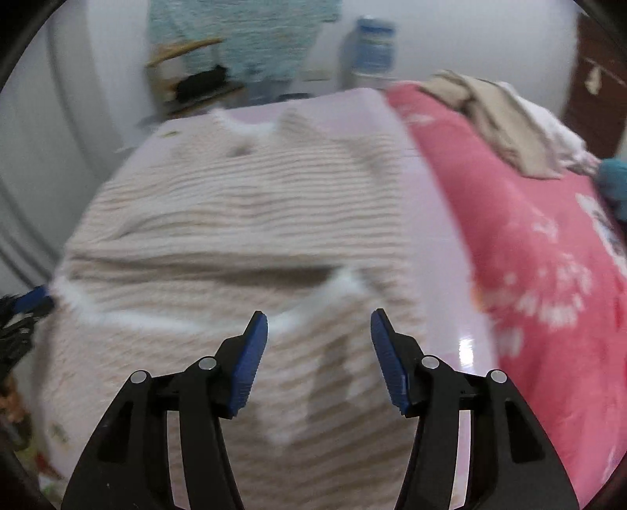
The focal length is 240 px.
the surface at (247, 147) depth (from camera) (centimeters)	29.6
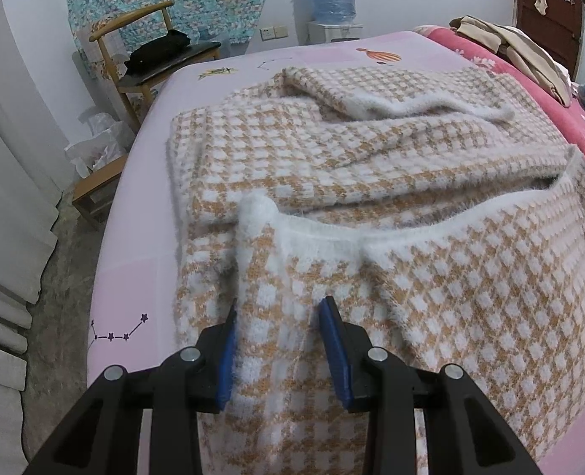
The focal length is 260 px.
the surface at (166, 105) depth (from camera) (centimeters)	29.7
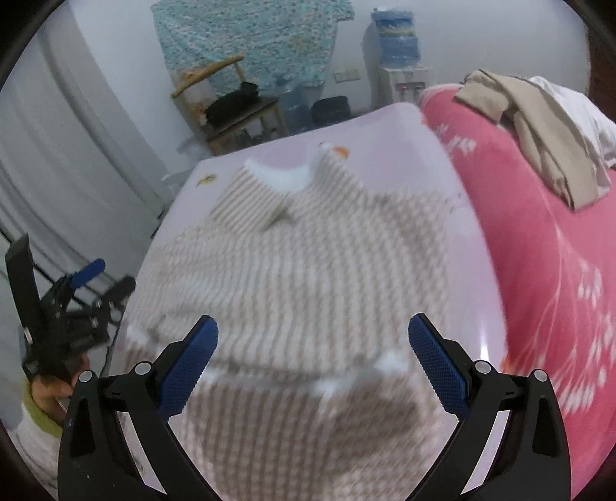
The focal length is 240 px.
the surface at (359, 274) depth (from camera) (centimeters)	19.8
